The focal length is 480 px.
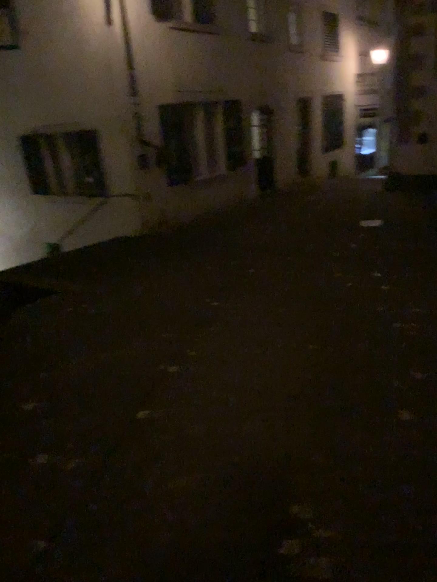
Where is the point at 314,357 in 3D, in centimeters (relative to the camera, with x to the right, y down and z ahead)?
(78, 58, 387)

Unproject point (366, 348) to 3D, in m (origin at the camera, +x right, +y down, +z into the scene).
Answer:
(1.21, 0.51, 3.90)

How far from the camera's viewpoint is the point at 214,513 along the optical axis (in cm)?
221

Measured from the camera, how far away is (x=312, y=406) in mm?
3100

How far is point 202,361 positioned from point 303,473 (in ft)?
5.81

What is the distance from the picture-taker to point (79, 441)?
9.75 feet

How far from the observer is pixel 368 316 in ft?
15.2

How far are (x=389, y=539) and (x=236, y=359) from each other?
220 cm

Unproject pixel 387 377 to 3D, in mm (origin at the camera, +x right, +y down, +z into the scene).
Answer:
(1176, 644, 3346)

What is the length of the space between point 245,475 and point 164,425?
794mm

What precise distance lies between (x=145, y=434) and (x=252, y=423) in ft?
2.20

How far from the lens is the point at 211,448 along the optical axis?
2.77m

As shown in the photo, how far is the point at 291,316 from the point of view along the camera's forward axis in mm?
4934

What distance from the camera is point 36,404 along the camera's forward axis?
3477mm

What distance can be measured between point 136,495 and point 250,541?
67 cm

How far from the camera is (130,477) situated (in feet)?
8.44

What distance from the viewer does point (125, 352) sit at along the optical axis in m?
4.43

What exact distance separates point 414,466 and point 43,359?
322cm
